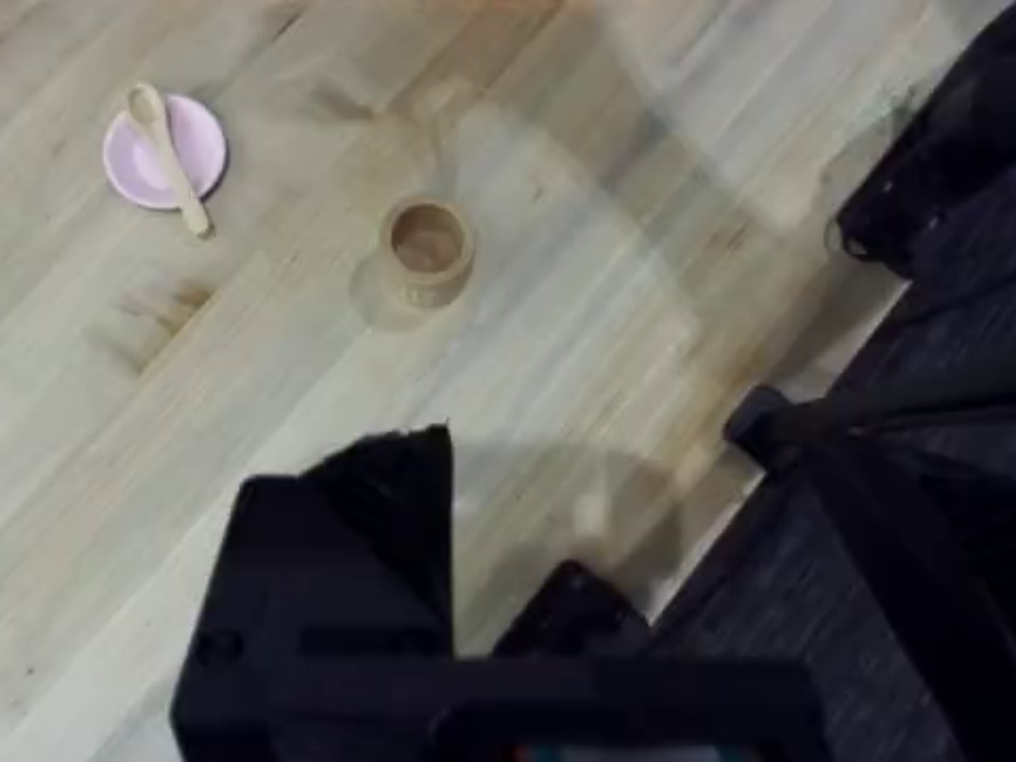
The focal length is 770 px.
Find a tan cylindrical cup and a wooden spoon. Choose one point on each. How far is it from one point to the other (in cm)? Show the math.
Tan cylindrical cup: at (428, 233), depth ≈ 48.4 cm
Wooden spoon: at (147, 106), depth ≈ 51.2 cm
Gap across the image ≈ 20.8 cm
Depth gap = 51.2 - 48.4 = 2.8 cm
Straight-line distance = √(gap across the image² + depth gap²) = √(20.8² + 2.8²) = 21.0 cm
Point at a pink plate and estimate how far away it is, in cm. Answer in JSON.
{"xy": [197, 136], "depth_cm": 51.5}
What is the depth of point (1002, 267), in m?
1.379
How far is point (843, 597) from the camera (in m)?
1.298
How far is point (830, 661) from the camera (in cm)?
128.3
